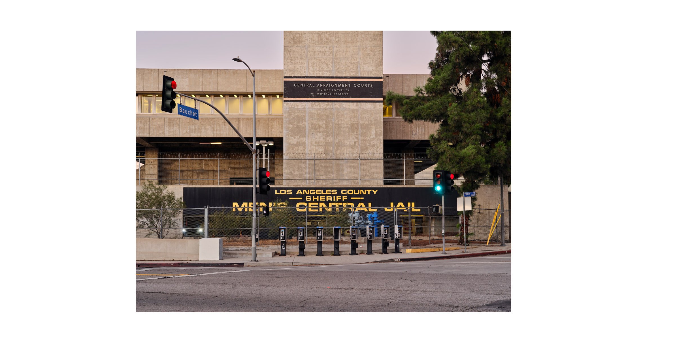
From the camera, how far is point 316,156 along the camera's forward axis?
3393cm

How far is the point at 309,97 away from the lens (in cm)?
3404

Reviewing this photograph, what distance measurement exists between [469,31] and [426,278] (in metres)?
14.4

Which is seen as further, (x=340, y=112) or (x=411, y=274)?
(x=340, y=112)

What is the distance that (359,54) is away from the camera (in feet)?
110

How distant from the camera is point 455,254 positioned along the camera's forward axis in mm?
21828

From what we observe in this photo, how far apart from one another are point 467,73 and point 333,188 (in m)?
11.1

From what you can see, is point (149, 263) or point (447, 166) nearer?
point (149, 263)

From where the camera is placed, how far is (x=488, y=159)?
26.0 m

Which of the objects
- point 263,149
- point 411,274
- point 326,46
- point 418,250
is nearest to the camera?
point 411,274

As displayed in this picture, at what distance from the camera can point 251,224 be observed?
28548mm

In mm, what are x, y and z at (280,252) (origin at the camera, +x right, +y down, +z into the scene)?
(-2882, 3503, 23091)

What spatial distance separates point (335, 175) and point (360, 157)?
1974 mm

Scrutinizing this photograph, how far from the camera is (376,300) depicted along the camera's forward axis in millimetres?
10518

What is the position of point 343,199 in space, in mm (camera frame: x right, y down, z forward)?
(-142, 1646, 32911)

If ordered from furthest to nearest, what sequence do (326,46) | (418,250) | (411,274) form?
(326,46), (418,250), (411,274)

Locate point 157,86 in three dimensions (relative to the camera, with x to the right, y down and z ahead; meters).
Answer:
(-13.04, -5.99, 36.33)

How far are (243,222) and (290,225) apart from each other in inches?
104

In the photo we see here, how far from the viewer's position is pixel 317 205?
108ft

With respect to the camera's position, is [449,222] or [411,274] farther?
[449,222]

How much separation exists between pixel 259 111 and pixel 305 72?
207 inches

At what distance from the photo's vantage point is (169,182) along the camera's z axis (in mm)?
37757

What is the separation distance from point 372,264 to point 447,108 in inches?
423
